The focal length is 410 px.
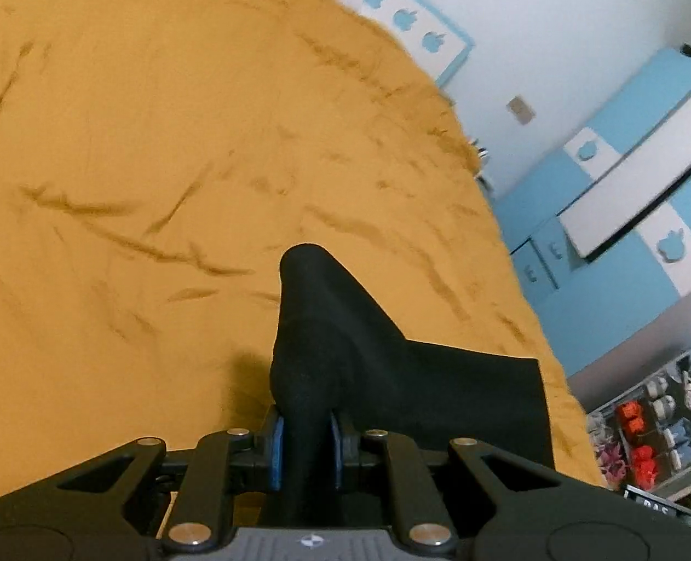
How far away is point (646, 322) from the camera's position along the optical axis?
44.58 inches

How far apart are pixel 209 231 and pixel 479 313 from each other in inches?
14.25

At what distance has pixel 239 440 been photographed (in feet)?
0.32

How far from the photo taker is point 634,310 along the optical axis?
118.6cm

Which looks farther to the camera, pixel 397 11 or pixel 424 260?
pixel 397 11

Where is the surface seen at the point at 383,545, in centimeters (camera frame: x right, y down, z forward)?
(0.7, 4.2, 5.5)

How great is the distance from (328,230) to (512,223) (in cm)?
171.1

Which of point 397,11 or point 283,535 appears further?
point 397,11

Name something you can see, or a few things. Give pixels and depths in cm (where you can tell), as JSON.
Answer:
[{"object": "mustard-yellow bedspread", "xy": [90, 199], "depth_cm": 21.9}, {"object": "black pants", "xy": [337, 347]}]

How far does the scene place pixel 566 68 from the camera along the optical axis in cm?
169.3

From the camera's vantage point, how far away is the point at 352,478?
9.6 centimetres

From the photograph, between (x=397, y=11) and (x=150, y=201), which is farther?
(x=397, y=11)

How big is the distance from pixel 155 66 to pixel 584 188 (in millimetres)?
1760

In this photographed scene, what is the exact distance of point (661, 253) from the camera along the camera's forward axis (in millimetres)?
1162

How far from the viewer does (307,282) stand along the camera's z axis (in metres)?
0.19

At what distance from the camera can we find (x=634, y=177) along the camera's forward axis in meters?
1.35

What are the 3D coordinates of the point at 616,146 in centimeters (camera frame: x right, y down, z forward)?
(124.3, -64.0, 149.2)

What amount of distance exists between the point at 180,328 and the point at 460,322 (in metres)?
0.34
